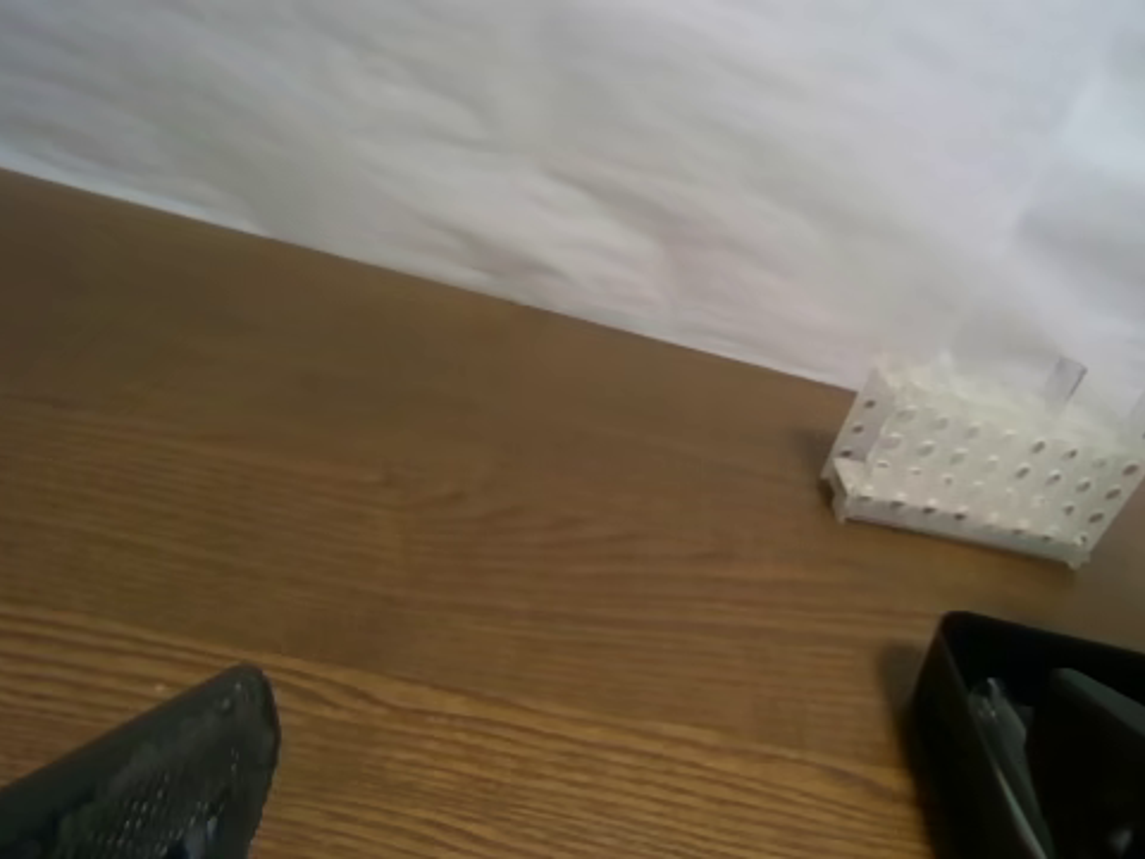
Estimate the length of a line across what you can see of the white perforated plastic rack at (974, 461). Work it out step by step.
Physical size ~ 18.6 cm
Edge pixels: (849, 418), (1141, 476)
Size in the image = sqrt((1141 - 849)**2 + (476 - 418)**2) = 298 px
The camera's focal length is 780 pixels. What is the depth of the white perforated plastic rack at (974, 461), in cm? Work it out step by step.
Distance from the camera = focal length * physical size / size in the image = 780 * 18.6 / 298 = 48.7 cm
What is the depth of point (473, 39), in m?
0.531
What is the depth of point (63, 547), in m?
0.307
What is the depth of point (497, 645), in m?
0.325
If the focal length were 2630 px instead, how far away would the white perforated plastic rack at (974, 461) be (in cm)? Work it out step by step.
Distance from the camera = focal length * physical size / size in the image = 2630 * 18.6 / 298 = 164.2 cm
